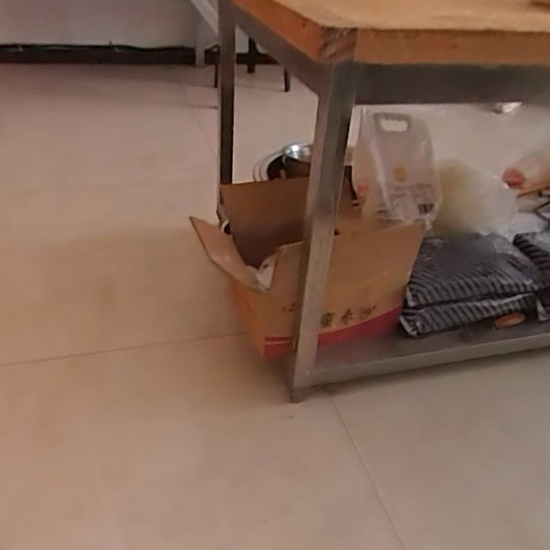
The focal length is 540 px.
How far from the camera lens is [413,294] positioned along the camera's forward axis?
92.6 cm

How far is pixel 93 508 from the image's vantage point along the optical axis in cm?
79.5

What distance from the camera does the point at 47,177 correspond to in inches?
65.84

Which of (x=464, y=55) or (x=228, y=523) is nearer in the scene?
(x=464, y=55)

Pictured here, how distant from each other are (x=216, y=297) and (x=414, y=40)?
0.92 meters

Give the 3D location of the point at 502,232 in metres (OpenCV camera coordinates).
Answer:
(0.470, -0.087, 1.113)

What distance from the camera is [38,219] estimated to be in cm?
159.5

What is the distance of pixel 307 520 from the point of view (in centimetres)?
77.2

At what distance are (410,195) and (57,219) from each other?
41.53 inches

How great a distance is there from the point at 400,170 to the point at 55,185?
43.02 inches

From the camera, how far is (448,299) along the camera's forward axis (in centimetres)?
97.9

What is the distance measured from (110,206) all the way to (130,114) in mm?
470

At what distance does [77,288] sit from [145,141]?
620 millimetres

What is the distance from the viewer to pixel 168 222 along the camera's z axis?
161.1cm

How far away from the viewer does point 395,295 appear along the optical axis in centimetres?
97.3

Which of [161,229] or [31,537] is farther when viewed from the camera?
[161,229]

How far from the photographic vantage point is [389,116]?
1129 mm

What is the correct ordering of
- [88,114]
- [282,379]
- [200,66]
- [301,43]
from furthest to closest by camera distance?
[200,66], [88,114], [282,379], [301,43]

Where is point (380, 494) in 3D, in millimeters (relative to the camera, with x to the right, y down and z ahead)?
(160, 335, 822)

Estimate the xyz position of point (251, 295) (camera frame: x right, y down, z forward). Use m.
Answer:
(-0.040, 0.035, 0.918)

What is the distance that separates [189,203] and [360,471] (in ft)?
3.48

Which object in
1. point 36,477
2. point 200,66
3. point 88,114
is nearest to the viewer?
point 36,477
